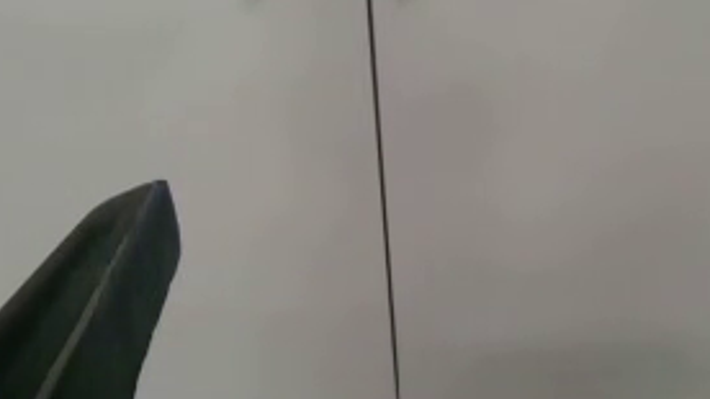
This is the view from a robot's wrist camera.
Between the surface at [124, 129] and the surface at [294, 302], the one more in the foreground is the surface at [124, 129].
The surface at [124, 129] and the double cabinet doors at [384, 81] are 165 millimeters apart.
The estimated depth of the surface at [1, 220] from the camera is 598 millimeters.
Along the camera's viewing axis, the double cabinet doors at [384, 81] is 496 millimeters out.
